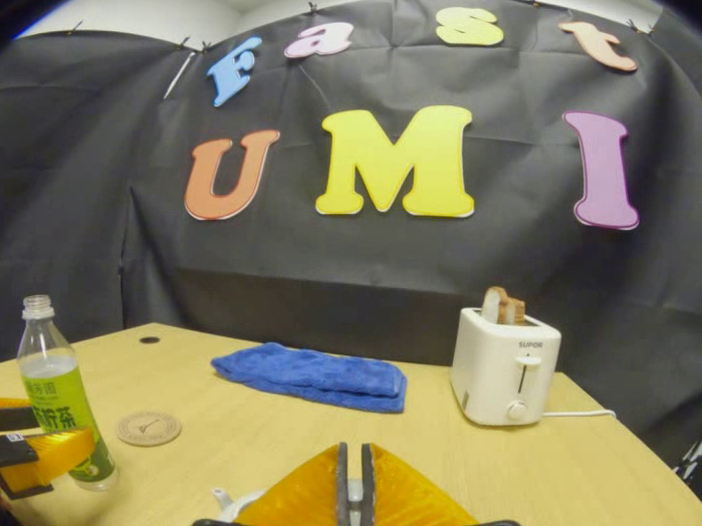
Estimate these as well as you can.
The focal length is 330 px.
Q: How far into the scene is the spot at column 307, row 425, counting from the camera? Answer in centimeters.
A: Somewhere near 37.4 cm.
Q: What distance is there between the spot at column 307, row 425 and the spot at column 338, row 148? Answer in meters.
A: 0.660 m
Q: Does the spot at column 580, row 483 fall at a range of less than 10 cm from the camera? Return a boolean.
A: False
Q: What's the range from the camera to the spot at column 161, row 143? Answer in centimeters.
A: It's about 94.5 cm away.
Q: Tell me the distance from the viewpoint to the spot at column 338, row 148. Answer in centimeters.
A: Somewhere near 72.0 cm.
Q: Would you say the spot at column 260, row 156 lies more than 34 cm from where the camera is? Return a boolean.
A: True
